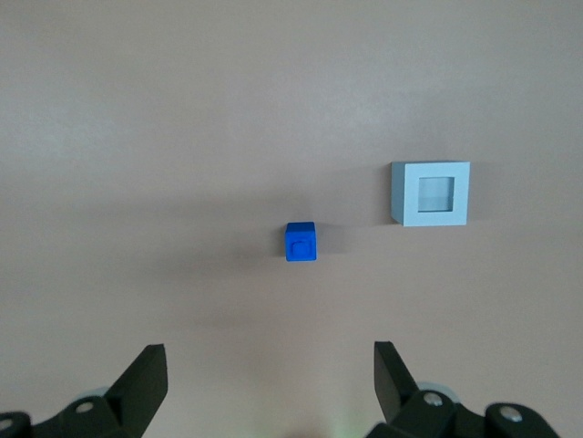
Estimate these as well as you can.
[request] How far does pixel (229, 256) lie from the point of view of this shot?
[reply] Around 611 millimetres.
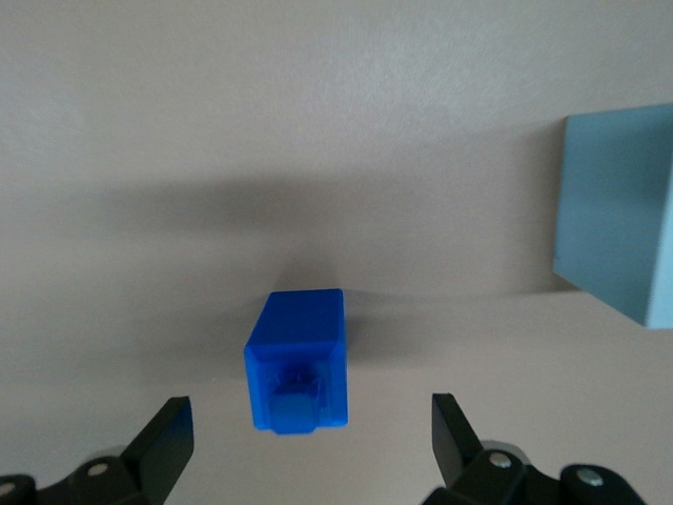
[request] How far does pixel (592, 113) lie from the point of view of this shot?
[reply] Around 202 millimetres.
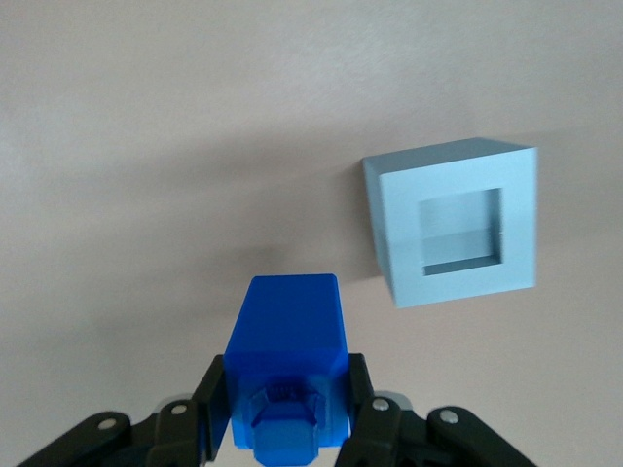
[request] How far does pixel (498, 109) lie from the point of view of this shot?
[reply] Around 283 millimetres.
